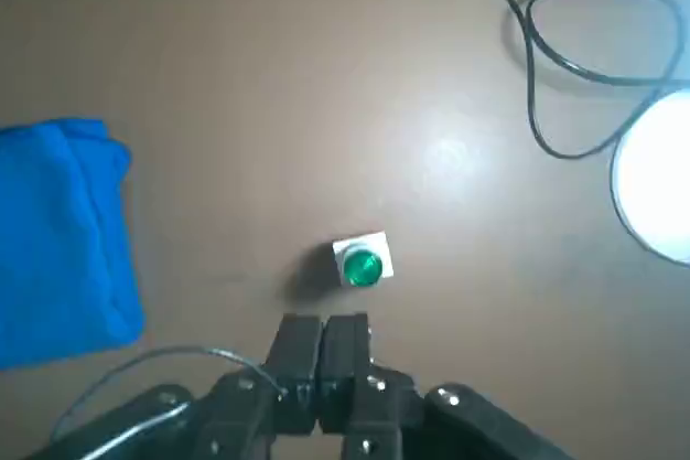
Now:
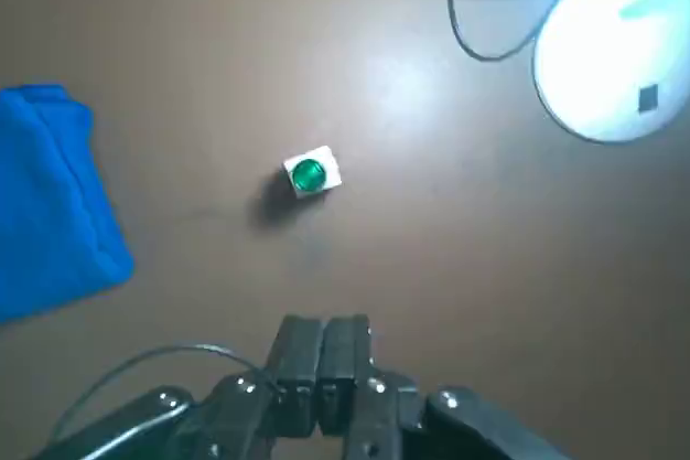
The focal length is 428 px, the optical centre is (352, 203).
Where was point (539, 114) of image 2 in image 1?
[612, 222]
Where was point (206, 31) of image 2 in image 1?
[267, 86]
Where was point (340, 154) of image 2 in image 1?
[394, 239]
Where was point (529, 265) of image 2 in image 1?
[582, 386]
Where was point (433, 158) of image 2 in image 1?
[491, 254]
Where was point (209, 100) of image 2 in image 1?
[258, 159]
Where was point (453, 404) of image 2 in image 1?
on the gripper
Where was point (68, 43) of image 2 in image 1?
[119, 79]
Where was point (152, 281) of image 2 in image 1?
[160, 347]
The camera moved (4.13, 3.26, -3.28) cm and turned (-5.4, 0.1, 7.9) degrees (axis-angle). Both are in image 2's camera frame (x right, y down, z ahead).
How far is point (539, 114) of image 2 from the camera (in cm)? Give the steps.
Match in image 1: (612, 222)
Lens distortion: small
Without the rotation = (612, 222) rotated by (5.4, -0.1, -7.9) degrees = (609, 146)
Disparity in x = 609 - 539 = 70 px
Pixels from centre = 609 - 352 = 257 px
Depth = (focal length · move right - pixels from centre · move ahead) / disparity = (428 · 4.13 - 257 · (-3.28)) / 70 = (1767.64 - (-842.96)) / 70 = 2610.6 / 70 = 37.3 cm
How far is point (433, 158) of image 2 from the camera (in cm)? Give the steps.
Match in image 1: (491, 254)
Lens distortion: small
Without the rotation = (491, 254) rotated by (5.4, -0.1, -7.9) degrees = (492, 194)
Disparity in x = 492 - 433 = 59 px
Pixels from centre = 492 - 352 = 140 px
Depth = (focal length · move right - pixels from centre · move ahead) / disparity = (428 · 4.13 - 140 · (-3.28)) / 59 = (1767.64 - (-459.2)) / 59 = 2226.84 / 59 = 37.7 cm
